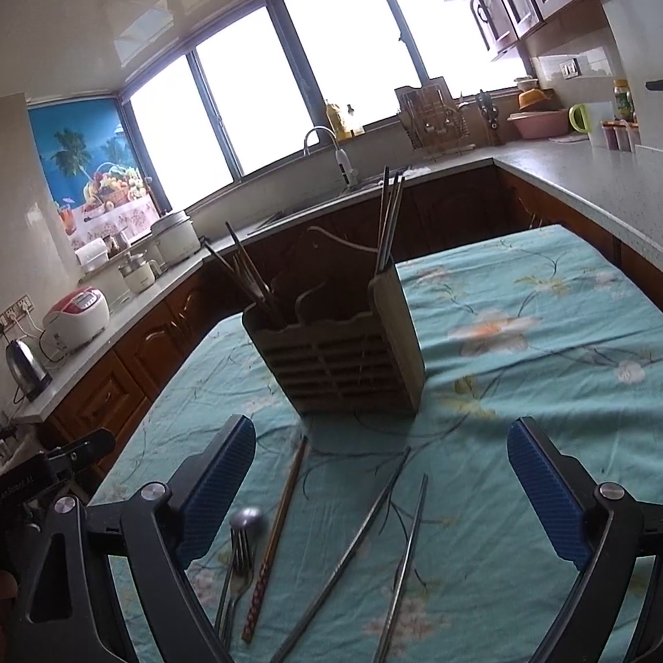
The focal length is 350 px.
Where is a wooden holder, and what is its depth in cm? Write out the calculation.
Location: (328, 362)
Opposite edges: (316, 286), (354, 411)
Span in the image = √((354 − 316)² + (411 − 286)²) = 131 px
True span ≈ 13.2 cm
Depth = focal length × true span / span in the image = 350 × 13.2 / 131 = 35.3 cm
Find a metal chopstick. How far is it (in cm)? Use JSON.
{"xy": [306, 619], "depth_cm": 17.9}
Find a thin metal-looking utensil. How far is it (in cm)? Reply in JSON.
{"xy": [404, 565], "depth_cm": 20.3}
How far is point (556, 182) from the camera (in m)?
0.671
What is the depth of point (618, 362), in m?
0.280
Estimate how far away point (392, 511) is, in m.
0.248
